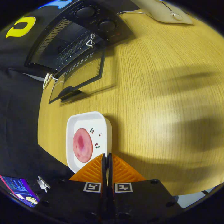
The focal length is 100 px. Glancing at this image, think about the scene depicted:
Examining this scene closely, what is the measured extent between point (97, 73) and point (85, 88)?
106mm

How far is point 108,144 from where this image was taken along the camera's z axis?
13.9 cm

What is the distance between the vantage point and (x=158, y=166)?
12.0 centimetres

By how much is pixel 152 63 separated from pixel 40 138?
2.280ft

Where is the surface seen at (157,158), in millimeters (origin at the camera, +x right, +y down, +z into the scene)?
(68, 78, 125)

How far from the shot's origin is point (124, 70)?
0.186 m

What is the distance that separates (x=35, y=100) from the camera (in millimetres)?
811

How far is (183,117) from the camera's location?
0.115 m

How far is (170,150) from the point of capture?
11.7cm

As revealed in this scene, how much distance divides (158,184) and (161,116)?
0.106 meters

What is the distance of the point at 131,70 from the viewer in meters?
0.177

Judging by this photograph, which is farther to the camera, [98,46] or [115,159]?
[98,46]

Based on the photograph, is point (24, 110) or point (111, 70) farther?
point (24, 110)

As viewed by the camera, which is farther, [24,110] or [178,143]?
[24,110]

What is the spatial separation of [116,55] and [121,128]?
18.5cm

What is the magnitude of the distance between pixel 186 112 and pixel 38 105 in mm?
1113

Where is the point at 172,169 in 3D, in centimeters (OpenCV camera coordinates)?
(9.0, 9.5, 10.5)

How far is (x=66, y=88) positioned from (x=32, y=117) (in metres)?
0.870

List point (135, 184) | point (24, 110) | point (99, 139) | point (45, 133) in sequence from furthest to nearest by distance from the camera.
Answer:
1. point (24, 110)
2. point (45, 133)
3. point (99, 139)
4. point (135, 184)

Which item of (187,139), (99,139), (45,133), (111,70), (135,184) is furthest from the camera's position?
(45,133)

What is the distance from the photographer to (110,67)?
0.209 meters

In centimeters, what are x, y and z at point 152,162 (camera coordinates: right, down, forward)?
(6.2, 8.7, 12.8)

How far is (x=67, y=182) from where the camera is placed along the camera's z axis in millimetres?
58
